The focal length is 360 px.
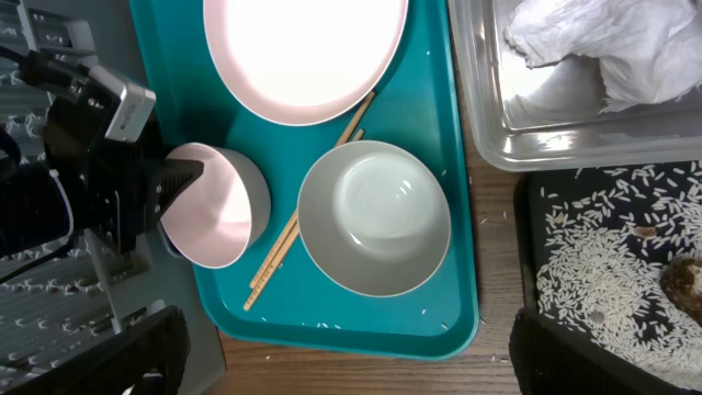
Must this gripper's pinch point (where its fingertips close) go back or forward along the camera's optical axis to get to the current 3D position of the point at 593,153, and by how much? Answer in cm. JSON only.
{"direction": "forward", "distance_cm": 6.0}

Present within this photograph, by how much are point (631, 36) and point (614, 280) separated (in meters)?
0.16

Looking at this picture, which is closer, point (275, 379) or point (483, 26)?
point (483, 26)

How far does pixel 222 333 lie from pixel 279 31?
1.131 feet

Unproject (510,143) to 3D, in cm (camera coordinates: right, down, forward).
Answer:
(11.4, -3.7, 24.9)

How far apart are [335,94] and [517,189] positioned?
161mm

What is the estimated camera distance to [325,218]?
0.30m

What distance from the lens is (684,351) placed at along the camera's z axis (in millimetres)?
238

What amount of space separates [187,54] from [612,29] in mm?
355

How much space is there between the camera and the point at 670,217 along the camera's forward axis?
22.6 cm

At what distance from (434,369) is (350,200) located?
0.567 feet

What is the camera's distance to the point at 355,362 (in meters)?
0.36

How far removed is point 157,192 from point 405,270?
213 millimetres

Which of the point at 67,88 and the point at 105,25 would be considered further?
the point at 105,25

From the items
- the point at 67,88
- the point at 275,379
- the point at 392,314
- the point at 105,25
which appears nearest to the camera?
the point at 67,88

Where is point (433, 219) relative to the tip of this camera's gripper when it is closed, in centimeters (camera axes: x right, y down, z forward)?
(6.9, -1.6, 18.9)

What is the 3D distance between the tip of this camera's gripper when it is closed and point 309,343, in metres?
0.29

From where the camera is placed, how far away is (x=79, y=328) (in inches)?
16.41

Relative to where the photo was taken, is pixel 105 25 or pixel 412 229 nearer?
pixel 412 229

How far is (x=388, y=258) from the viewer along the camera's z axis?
305mm

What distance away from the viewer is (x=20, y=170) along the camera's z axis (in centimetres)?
23.3

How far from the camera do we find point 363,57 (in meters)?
0.28

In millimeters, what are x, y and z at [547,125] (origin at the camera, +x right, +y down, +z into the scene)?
(135, -47, 239)

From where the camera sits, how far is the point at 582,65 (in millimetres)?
219

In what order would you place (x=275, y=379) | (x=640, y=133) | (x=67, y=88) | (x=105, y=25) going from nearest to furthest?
(x=640, y=133) < (x=67, y=88) < (x=105, y=25) < (x=275, y=379)

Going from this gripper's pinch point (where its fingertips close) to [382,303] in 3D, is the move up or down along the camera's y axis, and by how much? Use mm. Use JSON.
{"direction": "down", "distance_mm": 64}

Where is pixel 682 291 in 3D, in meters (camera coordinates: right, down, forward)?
(0.203, 0.058, 0.214)
